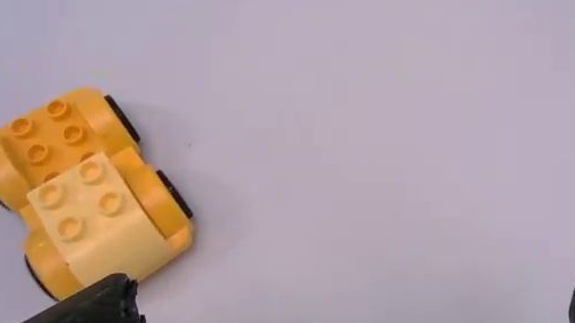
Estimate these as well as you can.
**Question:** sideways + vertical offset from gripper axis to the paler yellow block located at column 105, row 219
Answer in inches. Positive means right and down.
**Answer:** (-3.8, 1.3)

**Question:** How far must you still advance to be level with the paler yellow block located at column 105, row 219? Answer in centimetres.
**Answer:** 7.0

